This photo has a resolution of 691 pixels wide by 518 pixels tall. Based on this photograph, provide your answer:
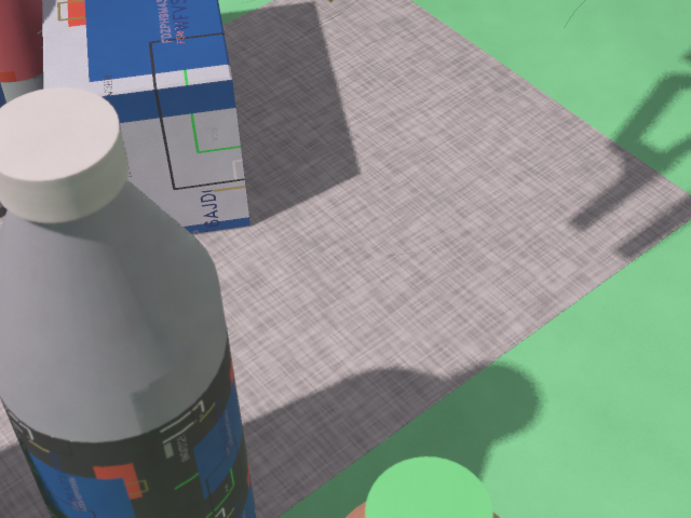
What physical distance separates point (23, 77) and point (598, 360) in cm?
28.7

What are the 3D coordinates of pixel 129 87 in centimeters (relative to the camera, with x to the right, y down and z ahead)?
(-7.9, -6.3, 43.2)

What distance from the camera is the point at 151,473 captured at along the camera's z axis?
0.31 metres

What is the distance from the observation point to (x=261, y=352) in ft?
1.49

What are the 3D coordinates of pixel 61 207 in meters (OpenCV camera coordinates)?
(-0.061, -0.011, 0.255)

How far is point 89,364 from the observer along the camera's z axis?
0.28m

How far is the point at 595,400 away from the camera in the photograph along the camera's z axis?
0.43 meters

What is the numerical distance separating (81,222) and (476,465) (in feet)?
0.67

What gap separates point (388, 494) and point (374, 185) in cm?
24.7

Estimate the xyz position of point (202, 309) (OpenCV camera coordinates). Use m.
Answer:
(-0.036, 0.012, 0.293)

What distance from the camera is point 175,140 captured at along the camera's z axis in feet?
1.49

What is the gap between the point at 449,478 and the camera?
11.13 inches

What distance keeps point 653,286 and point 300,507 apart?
0.17 metres

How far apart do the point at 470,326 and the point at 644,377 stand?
2.69 inches

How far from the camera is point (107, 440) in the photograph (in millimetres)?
295

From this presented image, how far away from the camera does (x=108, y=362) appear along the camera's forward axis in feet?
0.91

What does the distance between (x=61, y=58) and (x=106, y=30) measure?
0.073 feet

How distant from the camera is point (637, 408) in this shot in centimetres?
43.2
